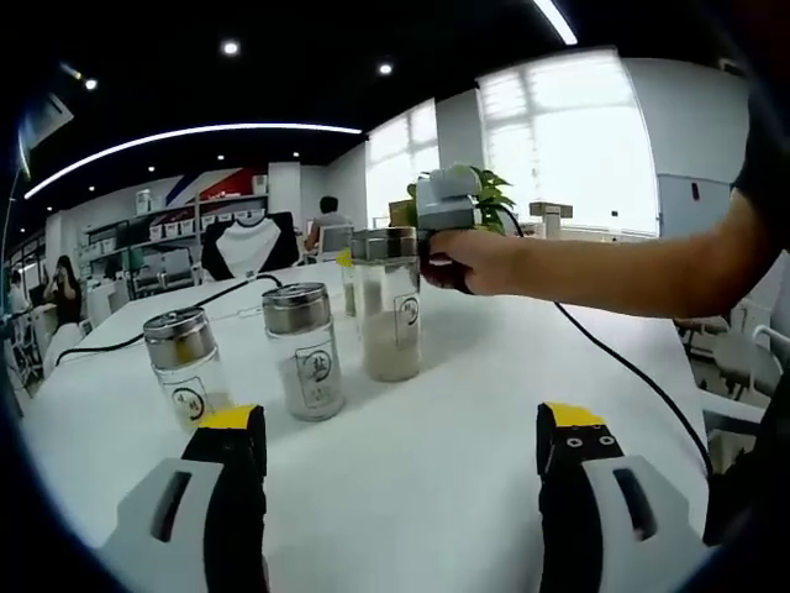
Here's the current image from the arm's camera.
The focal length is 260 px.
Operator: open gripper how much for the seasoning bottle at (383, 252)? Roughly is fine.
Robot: 5 cm
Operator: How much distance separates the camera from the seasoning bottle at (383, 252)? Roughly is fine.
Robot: 19 cm
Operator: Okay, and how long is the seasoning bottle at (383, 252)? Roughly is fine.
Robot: 12 cm
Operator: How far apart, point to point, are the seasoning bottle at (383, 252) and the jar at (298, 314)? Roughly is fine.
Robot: 8 cm
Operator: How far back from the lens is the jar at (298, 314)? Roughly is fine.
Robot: 14 cm
